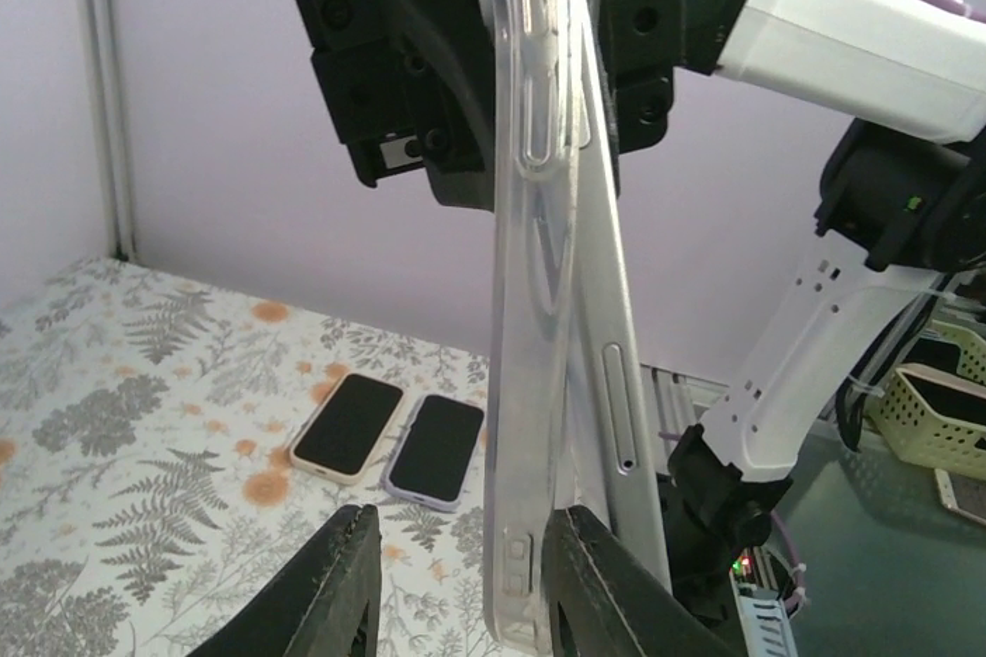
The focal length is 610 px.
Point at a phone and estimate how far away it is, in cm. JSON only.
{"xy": [333, 449], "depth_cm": 60.2}
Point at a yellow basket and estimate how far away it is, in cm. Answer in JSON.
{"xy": [933, 440], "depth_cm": 73.7}
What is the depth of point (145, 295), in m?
0.770
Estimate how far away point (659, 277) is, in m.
0.777
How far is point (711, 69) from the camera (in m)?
0.261
